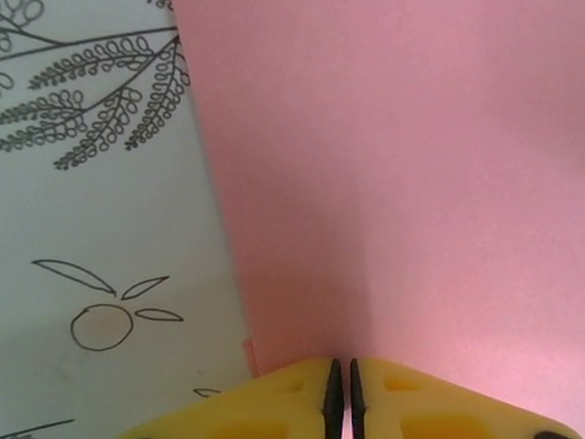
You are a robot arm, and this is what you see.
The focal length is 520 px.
[request] camera to pixel (481, 182) distance pls
Answer in meters. Just the number.
[reply] 0.083
[request] Tell me if the floral tabletop at (24, 202) is beyond 0.05 meters from the camera.
[reply] yes
[request] If you measured straight from pixel (437, 267) to the floral tabletop at (24, 202) with a ruler, what would you get, in meters? Just the number.
[reply] 0.064
[request] From the camera, how far is pixel (299, 104), in meters? Just the number.
[reply] 0.077
[request] Depth reading at pixel (307, 34), in meters? Just the number.
[reply] 0.073
[request] What's the depth to pixel (265, 324), in meters? Just the number.
[reply] 0.088
[request] distance from camera to pixel (500, 54), in meters? Just the number.
[reply] 0.077
[request] Calculate the distance from pixel (523, 250) to pixel (265, 324). Answer in meters. Just the number.
[reply] 0.046
